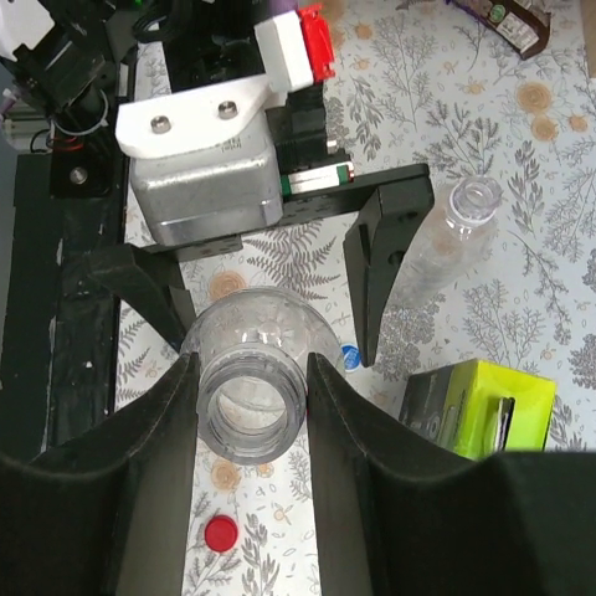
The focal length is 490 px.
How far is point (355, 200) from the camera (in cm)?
18.8
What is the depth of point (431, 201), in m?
0.19
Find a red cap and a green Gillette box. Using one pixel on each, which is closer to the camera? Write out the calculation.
Red cap: pixel (220, 533), depth ≈ 46.1 cm
Green Gillette box: pixel (477, 416), depth ≈ 30.6 cm
Compare the depths: 30.6 < 46.1
Answer: green Gillette box
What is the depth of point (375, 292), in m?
0.24
